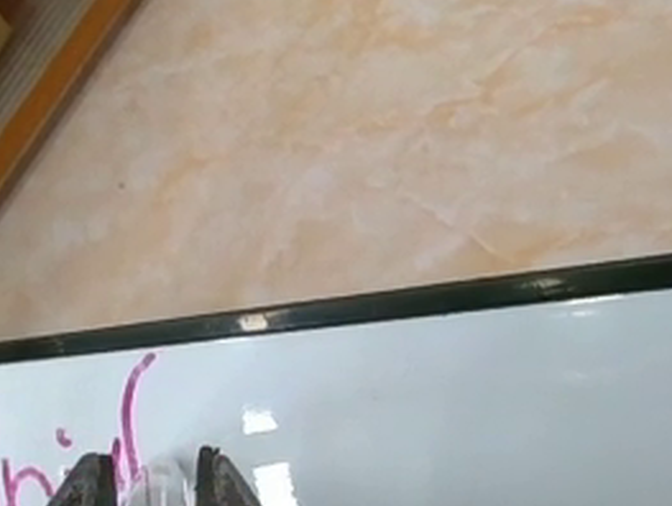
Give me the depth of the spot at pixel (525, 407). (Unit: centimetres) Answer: 17.9 centimetres
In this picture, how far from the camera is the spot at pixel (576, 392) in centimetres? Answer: 17.5 centimetres
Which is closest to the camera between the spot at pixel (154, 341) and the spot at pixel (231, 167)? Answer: the spot at pixel (154, 341)
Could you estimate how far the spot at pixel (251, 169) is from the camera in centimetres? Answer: 52.4 centimetres
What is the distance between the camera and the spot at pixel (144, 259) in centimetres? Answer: 52.1 centimetres
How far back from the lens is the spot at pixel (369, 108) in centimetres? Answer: 51.3 centimetres
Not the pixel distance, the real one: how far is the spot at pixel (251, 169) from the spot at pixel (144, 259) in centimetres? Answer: 7.3 centimetres
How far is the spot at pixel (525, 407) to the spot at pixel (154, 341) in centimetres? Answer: 8.1 centimetres
